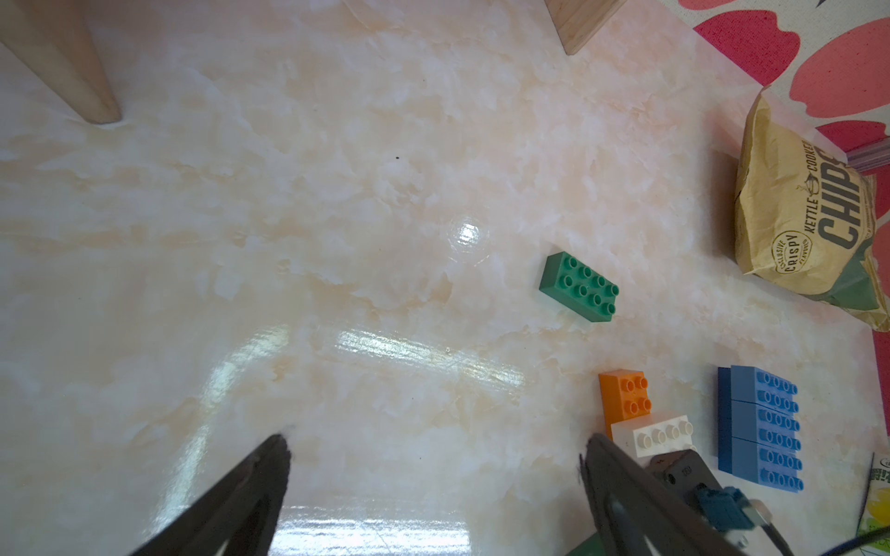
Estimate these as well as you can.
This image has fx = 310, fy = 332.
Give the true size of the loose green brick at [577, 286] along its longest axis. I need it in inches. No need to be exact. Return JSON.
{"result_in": 3}

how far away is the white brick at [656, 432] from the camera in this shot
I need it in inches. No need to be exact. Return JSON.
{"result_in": 9}

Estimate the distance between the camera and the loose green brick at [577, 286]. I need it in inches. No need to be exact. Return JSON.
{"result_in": 10}

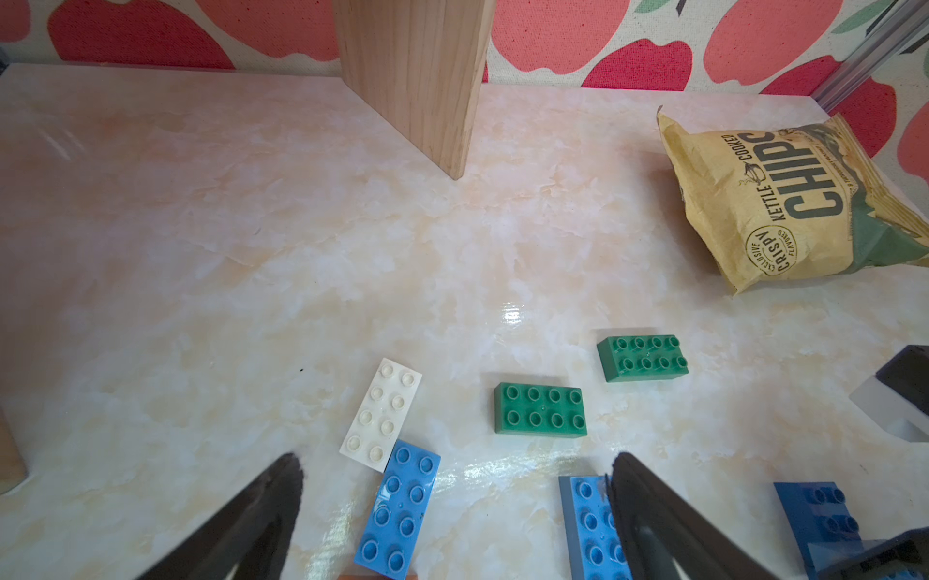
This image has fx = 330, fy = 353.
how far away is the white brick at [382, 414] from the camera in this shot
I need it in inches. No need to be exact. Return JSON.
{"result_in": 9}

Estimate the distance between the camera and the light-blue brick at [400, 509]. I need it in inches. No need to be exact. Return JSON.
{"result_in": 8}

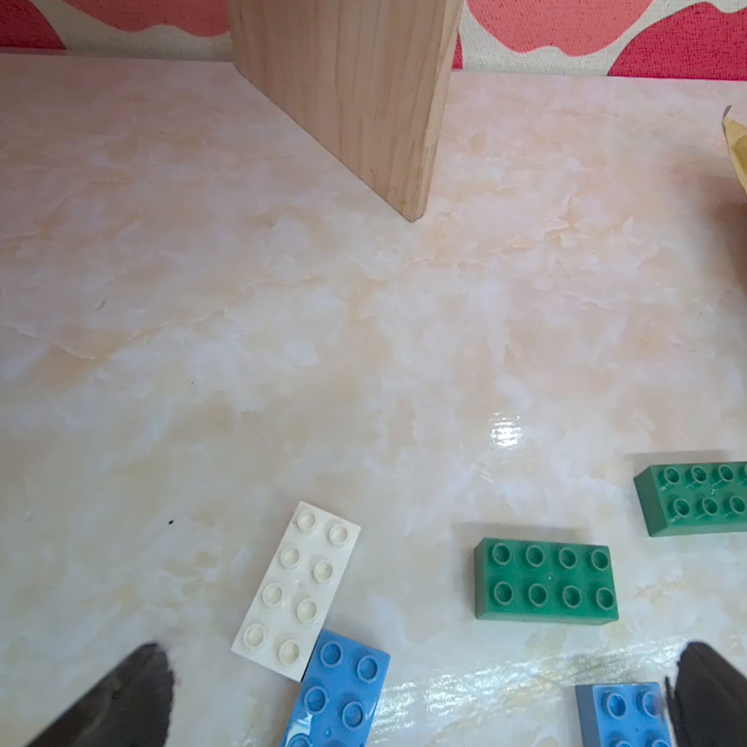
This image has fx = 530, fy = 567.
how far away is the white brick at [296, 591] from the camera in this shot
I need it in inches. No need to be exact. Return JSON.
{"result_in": 9}

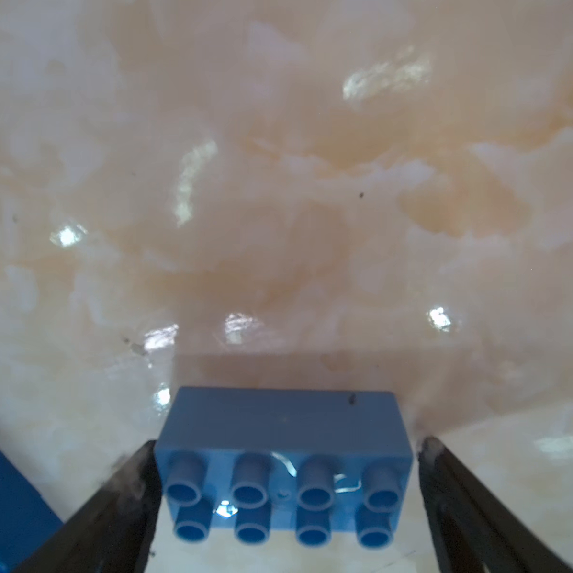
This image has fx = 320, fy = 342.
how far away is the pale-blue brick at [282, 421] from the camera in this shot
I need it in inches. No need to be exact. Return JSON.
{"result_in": 3}

